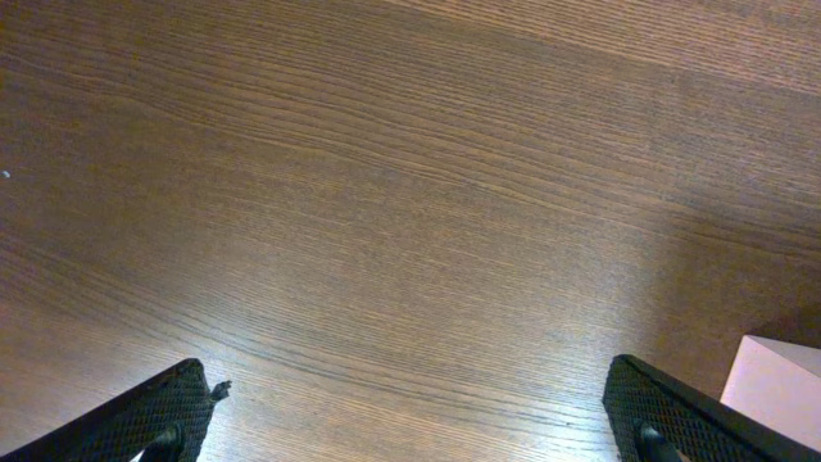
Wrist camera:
lateral/vertical alignment correction for the container @ x=776, y=384
A. 212 millimetres left / 113 millimetres up
B. 212 millimetres right / 113 millimetres up
C. 212 millimetres right / 113 millimetres down
D. 212 millimetres left / 113 millimetres down
C
how far forward must the claw go to be level with the container @ x=776, y=384
A. 107 millimetres
B. 70 millimetres
C. 164 millimetres
A
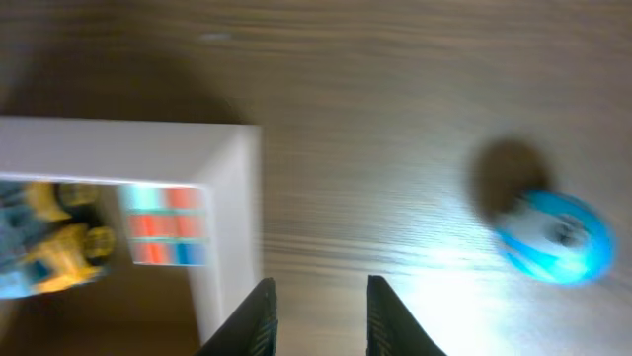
how far forward must the claw go to be level with the blue round toy @ x=553, y=235
A. 86 millimetres
B. 54 millimetres
C. 34 millimetres
A
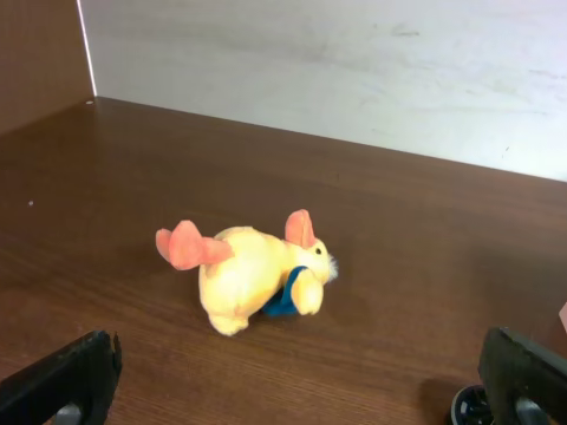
how far forward must the claw go to be level with the duck @ x=248, y=272
A. 42 millimetres
B. 79 millimetres
C. 149 millimetres
D. 22 millimetres
C
